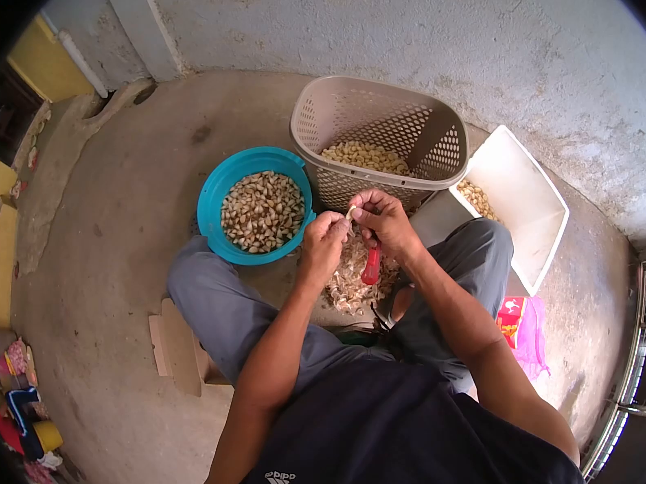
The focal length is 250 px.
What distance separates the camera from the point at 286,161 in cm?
80.1

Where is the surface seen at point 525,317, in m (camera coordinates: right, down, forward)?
(0.686, 0.250, 0.608)

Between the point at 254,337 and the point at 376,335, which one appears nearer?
the point at 254,337

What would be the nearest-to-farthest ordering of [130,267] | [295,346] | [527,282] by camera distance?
[295,346], [527,282], [130,267]

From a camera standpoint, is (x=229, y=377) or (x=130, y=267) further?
(x=130, y=267)

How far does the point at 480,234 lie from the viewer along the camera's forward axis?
0.423m

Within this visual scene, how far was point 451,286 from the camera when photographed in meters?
0.370

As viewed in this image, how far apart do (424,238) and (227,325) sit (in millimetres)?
674

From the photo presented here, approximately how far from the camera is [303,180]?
2.690 ft

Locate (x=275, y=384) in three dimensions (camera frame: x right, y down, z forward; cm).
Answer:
(-7.4, 21.3, 32.8)

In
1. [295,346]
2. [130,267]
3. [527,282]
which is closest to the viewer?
[295,346]

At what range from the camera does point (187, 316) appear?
38.3 centimetres

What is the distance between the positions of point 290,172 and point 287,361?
65.8 centimetres

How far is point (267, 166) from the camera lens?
866 millimetres

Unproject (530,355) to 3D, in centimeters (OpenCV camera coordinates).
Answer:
(71.9, 38.7, 57.4)

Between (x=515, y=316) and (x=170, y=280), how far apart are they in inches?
36.23

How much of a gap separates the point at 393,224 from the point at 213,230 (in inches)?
23.90

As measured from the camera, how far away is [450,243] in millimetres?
493

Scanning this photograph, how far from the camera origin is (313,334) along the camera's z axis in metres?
0.471

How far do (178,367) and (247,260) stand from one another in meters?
0.616

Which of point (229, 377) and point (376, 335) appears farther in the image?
point (376, 335)

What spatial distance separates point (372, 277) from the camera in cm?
47.8

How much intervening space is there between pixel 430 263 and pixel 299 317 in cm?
23.1
